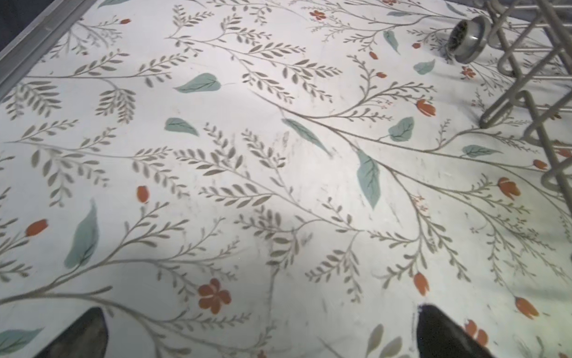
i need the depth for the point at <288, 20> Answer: 27.5 cm.
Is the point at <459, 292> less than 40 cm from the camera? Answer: Yep.
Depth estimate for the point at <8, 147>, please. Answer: 16.2 cm.
